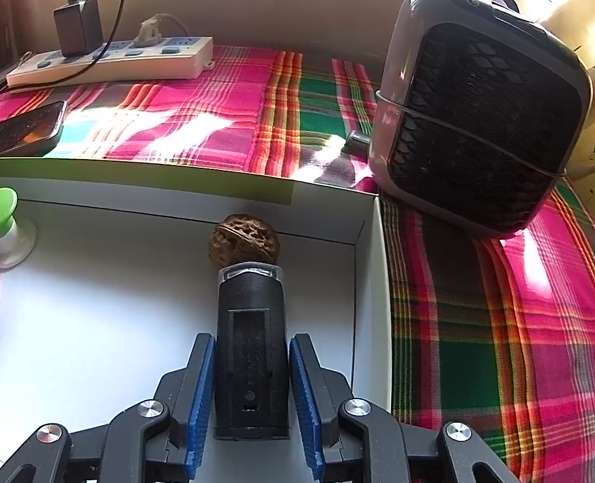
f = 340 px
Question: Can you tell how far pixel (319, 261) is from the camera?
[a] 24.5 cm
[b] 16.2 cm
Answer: b

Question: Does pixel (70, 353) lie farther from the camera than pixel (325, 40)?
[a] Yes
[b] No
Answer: b

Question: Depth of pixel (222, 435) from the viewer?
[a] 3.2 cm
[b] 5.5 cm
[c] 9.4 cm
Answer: c

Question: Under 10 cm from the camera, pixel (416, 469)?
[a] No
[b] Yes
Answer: b

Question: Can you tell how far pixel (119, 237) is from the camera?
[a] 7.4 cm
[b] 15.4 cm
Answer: b

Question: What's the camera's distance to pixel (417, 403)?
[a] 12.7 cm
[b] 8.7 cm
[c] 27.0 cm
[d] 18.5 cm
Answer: a

